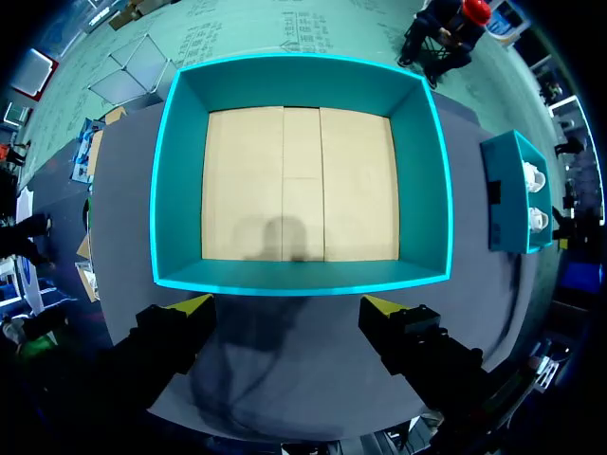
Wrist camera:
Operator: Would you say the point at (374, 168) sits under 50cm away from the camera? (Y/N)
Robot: Y
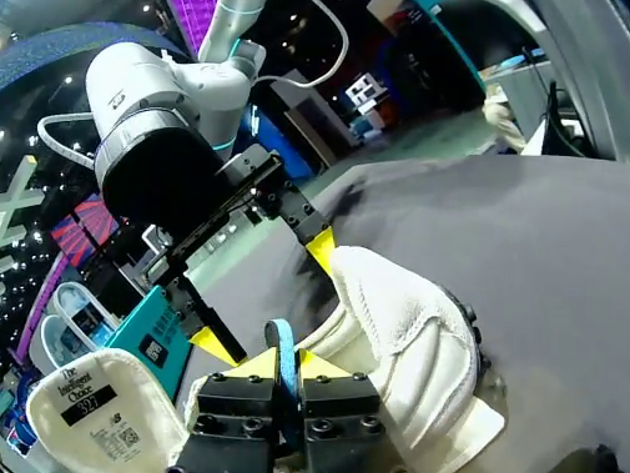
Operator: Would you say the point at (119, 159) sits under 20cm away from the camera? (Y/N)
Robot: Y
